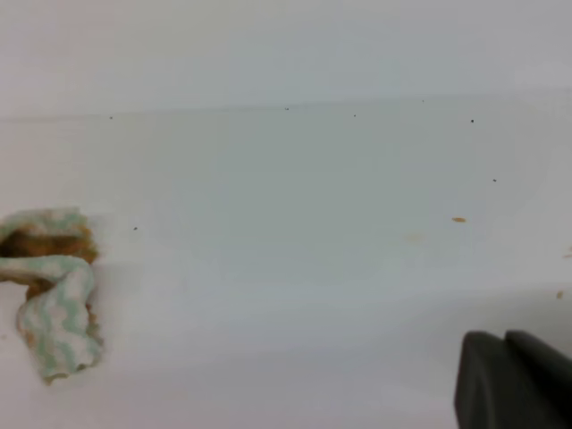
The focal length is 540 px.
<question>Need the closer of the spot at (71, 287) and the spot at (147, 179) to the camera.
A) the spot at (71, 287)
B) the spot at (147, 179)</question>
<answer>A</answer>
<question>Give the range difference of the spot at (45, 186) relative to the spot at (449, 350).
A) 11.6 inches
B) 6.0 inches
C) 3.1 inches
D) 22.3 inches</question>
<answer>C</answer>
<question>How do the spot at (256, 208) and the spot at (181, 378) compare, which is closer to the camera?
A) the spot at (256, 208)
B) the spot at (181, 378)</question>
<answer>B</answer>
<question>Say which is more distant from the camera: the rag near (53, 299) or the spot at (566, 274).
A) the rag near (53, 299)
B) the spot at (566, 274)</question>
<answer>B</answer>
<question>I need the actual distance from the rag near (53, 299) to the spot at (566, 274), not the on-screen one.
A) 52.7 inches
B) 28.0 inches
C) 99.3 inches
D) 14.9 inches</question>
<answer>D</answer>
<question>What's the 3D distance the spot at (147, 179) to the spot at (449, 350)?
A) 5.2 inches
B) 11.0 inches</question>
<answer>B</answer>
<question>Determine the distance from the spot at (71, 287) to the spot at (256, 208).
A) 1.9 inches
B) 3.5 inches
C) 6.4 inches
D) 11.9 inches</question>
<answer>C</answer>
